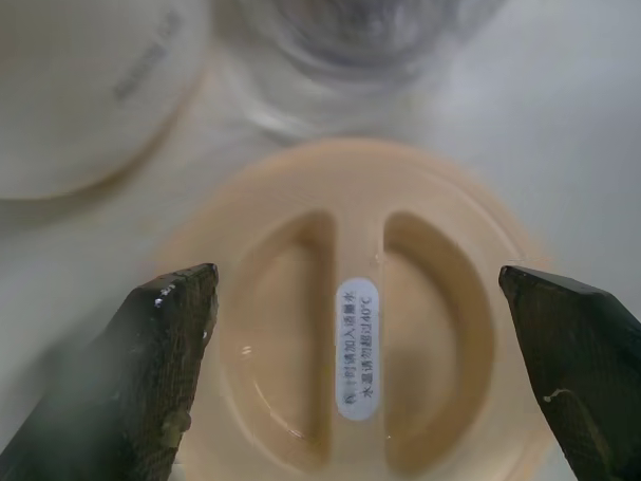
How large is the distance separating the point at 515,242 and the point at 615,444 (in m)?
0.078

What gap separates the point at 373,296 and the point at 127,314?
0.068m

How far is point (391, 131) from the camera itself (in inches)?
6.24

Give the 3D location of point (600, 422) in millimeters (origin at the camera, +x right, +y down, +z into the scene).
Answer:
(45, 29, 65)

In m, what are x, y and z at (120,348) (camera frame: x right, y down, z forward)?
(-0.030, 0.016, 0.061)

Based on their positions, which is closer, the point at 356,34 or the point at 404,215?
the point at 404,215

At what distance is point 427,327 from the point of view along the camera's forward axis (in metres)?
0.128

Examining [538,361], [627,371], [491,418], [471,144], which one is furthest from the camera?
[471,144]

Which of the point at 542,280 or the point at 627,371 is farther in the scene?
the point at 542,280

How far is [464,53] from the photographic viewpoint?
0.553 ft

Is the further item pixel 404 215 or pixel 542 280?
pixel 404 215

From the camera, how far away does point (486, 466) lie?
111 mm

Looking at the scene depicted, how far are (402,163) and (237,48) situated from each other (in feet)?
0.284

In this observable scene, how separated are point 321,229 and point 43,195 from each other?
0.302 feet

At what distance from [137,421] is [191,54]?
4.62 inches

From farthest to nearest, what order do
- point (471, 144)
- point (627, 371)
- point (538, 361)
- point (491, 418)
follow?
point (471, 144), point (491, 418), point (538, 361), point (627, 371)

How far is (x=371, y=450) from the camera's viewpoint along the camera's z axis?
111mm

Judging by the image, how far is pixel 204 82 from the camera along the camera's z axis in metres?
0.160

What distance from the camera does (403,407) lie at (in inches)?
4.71

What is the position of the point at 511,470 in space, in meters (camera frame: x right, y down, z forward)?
(0.053, 0.064, 0.113)

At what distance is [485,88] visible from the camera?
6.49 inches

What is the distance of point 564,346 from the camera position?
0.074 meters
